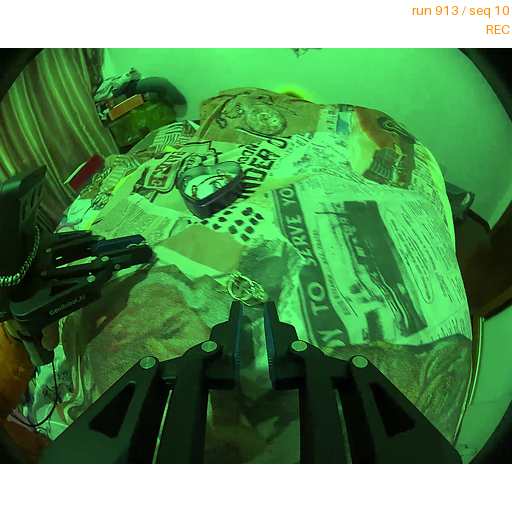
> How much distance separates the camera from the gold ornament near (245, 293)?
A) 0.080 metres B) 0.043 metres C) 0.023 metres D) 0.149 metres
D
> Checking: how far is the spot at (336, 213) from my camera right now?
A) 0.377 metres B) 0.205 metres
B
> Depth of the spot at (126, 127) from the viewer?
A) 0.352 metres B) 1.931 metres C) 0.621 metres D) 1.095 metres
D
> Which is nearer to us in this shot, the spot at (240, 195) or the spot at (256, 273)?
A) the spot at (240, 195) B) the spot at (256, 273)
B
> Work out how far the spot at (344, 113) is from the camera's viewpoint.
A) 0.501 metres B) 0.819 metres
A
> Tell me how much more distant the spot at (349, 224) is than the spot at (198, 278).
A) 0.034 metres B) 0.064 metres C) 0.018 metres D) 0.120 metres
A
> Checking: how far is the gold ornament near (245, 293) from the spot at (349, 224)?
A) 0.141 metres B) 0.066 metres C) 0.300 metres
A
